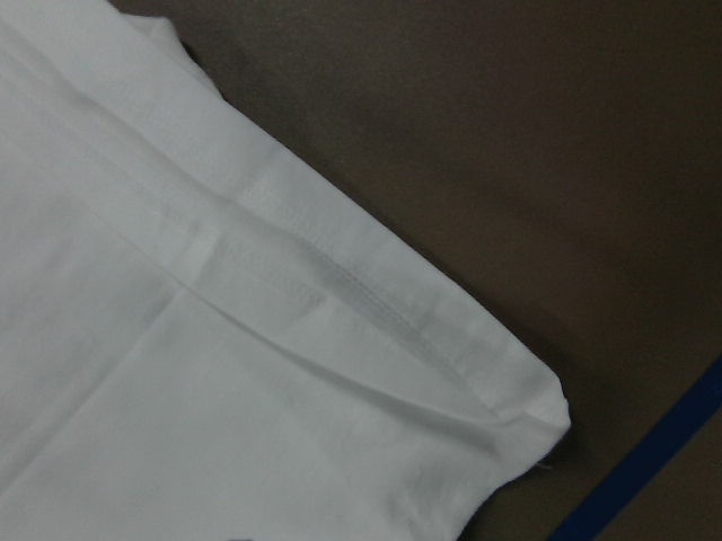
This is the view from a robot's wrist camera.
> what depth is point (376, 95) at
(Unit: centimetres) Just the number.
17.8
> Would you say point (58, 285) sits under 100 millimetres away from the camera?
No.
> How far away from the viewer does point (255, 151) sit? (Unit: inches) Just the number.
7.2
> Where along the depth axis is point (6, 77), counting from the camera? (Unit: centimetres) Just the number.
20.5
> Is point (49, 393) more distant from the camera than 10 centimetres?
Yes.
